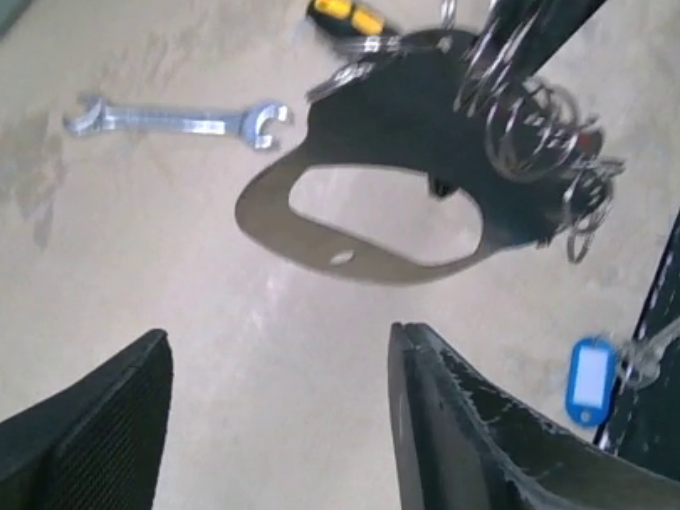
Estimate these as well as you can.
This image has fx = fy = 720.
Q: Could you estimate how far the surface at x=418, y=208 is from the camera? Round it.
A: Approx. 45 centimeters.
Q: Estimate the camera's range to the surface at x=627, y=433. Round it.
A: Approx. 38 centimeters.
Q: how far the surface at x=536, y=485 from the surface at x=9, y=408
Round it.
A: Approx. 44 centimeters.
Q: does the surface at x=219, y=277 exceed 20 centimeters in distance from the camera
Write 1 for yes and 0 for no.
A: 1
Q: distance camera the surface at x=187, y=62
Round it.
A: Approx. 53 centimeters.
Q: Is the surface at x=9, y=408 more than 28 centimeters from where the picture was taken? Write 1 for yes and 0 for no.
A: 1
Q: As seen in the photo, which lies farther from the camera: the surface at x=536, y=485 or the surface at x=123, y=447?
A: The surface at x=123, y=447.
